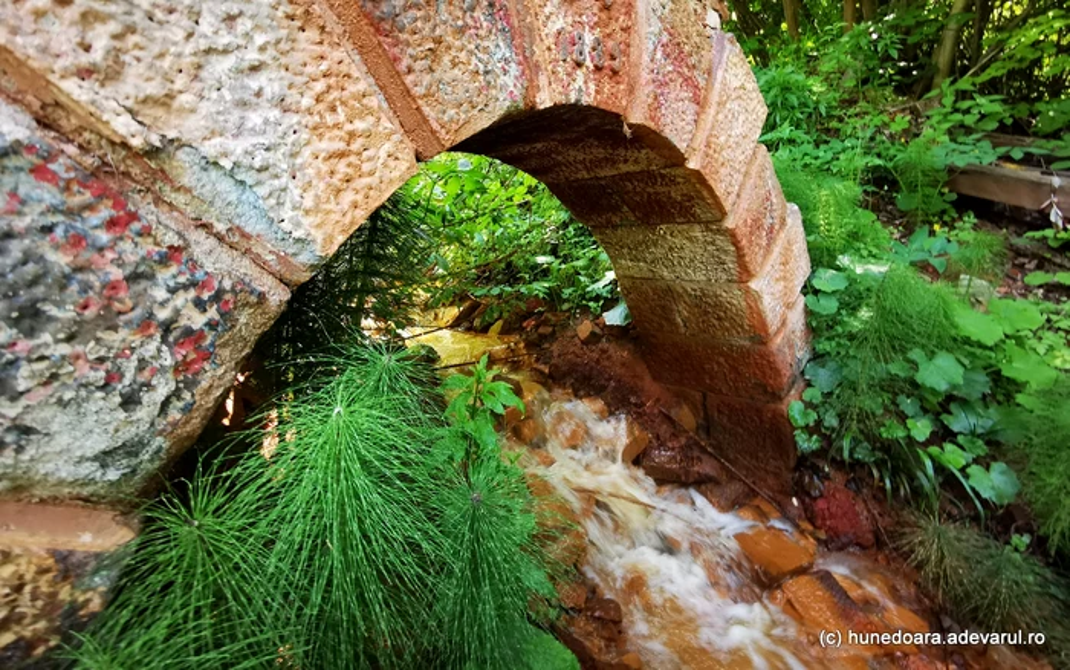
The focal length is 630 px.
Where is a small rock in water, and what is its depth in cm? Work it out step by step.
Position in the image: (777, 552)
Edges: (736, 540), (812, 562)
Apparent span = sqrt((812 - 736)^2 + (562 - 540)^2) = 79 px
Real span ≈ 17.3 cm
Depth = focal length * real span / apparent span = 630 * 17.3 / 79 = 138.0 cm
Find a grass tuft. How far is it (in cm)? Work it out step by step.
Position in the image: (985, 578)
Edges: (904, 534), (1066, 630)
Apparent span = sqrt((1066 - 904)^2 + (630 - 534)^2) = 188 px
Real span ≈ 36.0 cm
Depth = focal length * real span / apparent span = 630 * 36.0 / 188 = 120.6 cm
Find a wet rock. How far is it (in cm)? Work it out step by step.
Position in the image: (826, 604)
Edges: (786, 582), (875, 632)
Apparent span = sqrt((875 - 786)^2 + (632 - 582)^2) = 102 px
Real span ≈ 20.4 cm
Depth = focal length * real span / apparent span = 630 * 20.4 / 102 = 126.0 cm
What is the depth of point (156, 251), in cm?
56.4
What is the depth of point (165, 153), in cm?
55.9
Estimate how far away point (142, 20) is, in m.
0.538
